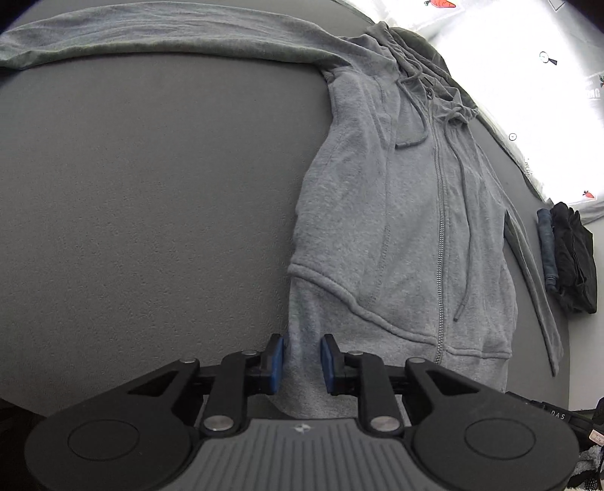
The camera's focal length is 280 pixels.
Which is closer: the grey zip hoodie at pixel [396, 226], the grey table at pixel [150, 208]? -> The grey table is in front.
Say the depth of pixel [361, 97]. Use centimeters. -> I'd estimate 23.5 cm.
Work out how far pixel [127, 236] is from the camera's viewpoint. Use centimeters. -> About 14.0 cm from the camera.
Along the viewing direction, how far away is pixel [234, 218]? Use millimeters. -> I'd say 177 mm.
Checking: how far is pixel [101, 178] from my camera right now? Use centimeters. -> That's 13.7 cm.
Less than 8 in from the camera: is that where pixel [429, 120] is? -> No.
